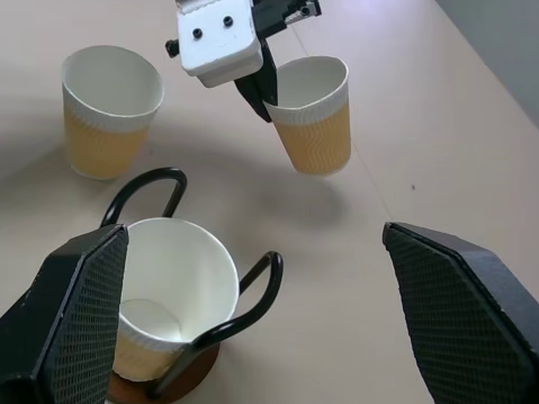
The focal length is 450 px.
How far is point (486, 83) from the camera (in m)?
0.71
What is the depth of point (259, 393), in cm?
30.7
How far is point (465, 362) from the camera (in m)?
0.07
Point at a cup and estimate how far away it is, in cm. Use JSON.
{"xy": [114, 90], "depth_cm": 33.8}
